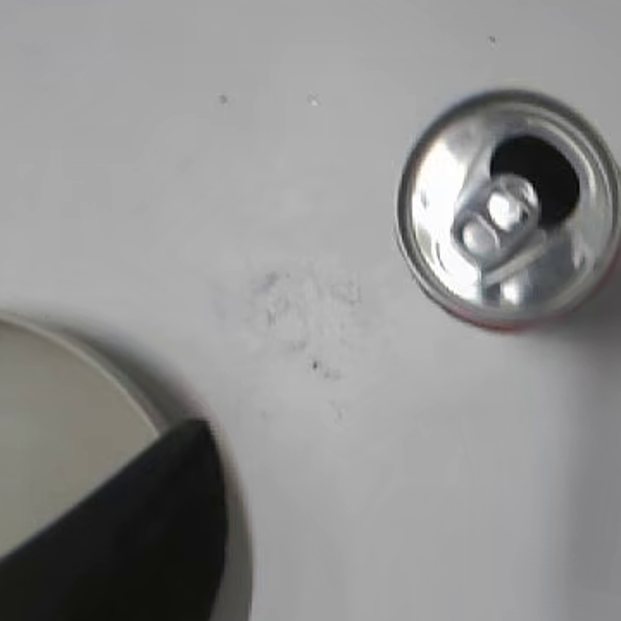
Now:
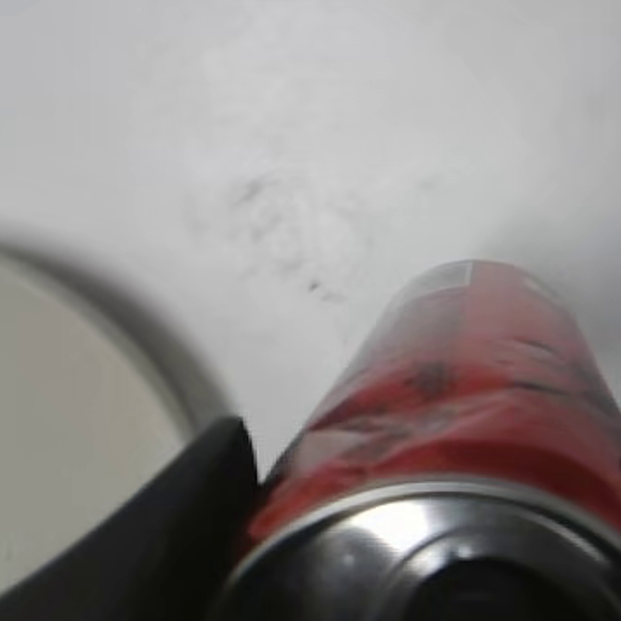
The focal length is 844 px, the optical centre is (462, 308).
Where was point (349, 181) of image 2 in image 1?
[349, 274]
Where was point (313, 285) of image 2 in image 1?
[313, 364]
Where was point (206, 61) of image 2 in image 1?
[239, 178]
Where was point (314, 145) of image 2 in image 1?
[322, 244]
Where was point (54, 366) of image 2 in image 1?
[89, 433]
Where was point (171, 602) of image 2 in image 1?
on the gripper
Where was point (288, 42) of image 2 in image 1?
[305, 163]
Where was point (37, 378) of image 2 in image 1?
[73, 444]
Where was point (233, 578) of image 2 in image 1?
on the gripper
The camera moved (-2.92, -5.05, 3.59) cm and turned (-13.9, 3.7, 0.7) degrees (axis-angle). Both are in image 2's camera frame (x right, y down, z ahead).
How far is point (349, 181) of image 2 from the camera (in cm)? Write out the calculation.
Match in image 1: (349, 274)
Lens distortion: small
With the camera's turn undone = (349, 274) rotated by (13.9, -3.7, -0.7) degrees = (285, 63)
Parallax in y = 63 − 181 = -118 px
Pixels from centre = 63 − 308 = -245 px
Depth = (focal length × move down − pixels from centre × move ahead) / parallax = (844 × (-5.05) − (-245) × 3.59) / (-118) = (-4262.2 − (-879.55)) / (-118) = -3382.65 / (-118) = 28.7 cm
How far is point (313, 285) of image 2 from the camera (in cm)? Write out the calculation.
Match in image 1: (313, 364)
Lens distortion: small
With the camera's turn undone = (313, 364) rotated by (13.9, -3.7, -0.7) degrees = (253, 159)
Parallax in y = 159 − 285 = -126 px
Pixels from centre = 159 − 308 = -149 px
Depth = (focal length × move down − pixels from centre × move ahead) / parallax = (844 × (-5.05) − (-149) × 3.59) / (-126) = (-4262.2 − (-534.91)) / (-126) = -3727.29 / (-126) = 29.6 cm
